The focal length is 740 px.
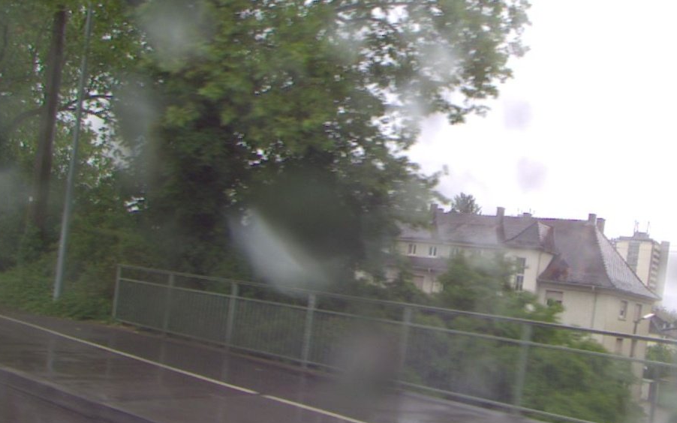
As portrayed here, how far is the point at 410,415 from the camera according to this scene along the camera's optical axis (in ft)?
29.8

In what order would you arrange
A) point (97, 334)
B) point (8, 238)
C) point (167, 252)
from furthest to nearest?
point (8, 238)
point (167, 252)
point (97, 334)

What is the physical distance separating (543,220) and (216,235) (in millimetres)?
51353

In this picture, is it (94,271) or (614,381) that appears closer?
(614,381)

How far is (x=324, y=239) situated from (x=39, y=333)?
18.5ft

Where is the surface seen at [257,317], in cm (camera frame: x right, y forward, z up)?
(-155, 1461, -199)

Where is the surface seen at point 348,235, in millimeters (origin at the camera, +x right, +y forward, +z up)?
(241, 15770, -496)

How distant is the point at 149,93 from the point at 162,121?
3.64ft

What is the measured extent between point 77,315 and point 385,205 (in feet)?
24.9

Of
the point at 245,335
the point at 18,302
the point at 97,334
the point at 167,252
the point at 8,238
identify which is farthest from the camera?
the point at 8,238

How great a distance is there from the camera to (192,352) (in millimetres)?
14315

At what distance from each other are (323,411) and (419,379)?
4.79 meters

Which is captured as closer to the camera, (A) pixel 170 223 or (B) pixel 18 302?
(A) pixel 170 223

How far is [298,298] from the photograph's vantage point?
15277 mm

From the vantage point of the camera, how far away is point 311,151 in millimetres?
16463

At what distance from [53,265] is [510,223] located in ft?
161

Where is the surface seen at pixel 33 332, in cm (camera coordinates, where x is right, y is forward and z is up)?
(-540, 1409, -214)

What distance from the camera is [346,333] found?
13746 millimetres

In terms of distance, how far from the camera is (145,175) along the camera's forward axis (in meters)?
16.2

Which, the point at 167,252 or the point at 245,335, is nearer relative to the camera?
the point at 245,335

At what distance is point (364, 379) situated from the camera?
13477 millimetres

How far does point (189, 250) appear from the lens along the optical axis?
16.6m

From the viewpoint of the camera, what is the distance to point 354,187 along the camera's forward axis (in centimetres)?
1570
